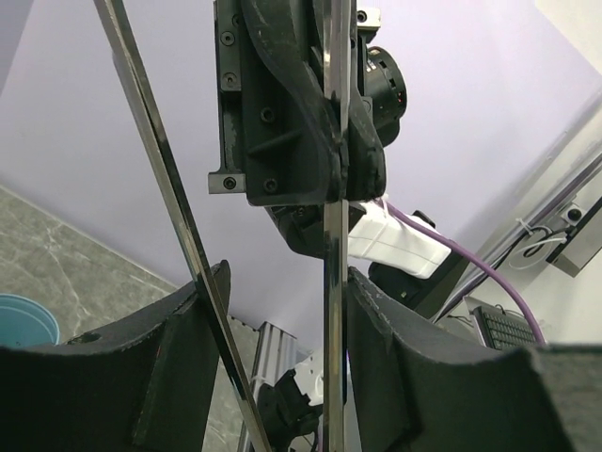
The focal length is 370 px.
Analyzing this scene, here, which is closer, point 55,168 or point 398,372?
point 398,372

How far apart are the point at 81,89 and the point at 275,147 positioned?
2.410 feet

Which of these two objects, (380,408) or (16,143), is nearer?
(380,408)

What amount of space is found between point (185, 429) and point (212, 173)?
0.355 feet

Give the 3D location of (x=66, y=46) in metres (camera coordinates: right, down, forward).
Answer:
(-0.436, -0.339, 0.679)

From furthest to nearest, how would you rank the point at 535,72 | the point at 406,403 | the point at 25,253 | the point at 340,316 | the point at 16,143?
the point at 16,143
the point at 535,72
the point at 25,253
the point at 340,316
the point at 406,403

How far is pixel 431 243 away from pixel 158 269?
2.143 feet

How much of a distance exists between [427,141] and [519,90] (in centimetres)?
19.7

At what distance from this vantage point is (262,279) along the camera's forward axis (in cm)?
86.2

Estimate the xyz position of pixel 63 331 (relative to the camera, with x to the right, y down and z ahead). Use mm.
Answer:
(-371, 162, 572)

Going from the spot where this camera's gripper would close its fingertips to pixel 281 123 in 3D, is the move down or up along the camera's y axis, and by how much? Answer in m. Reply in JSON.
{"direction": "up", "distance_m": 0.063}

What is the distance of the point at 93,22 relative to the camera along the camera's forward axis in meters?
0.66

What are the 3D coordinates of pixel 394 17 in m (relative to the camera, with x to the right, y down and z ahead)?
(0.173, -0.385, 0.667)

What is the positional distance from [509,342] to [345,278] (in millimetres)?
740

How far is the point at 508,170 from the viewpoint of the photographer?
2.556 feet

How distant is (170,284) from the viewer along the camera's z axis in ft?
2.67

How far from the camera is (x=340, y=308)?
0.417 feet

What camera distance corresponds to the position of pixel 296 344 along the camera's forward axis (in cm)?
90.9

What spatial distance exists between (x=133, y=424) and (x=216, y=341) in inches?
2.16

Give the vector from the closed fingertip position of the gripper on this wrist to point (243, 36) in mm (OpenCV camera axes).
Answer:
(-19, -101, 10)

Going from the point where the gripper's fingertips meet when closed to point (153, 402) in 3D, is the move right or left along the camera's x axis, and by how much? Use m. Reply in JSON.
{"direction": "left", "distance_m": 0.024}

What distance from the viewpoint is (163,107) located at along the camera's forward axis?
0.72 m

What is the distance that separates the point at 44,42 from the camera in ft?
2.22

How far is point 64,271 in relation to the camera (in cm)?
66.3

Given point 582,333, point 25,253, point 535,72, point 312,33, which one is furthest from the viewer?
point 582,333

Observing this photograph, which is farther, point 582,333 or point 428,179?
point 582,333

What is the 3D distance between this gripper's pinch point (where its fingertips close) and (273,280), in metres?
0.72
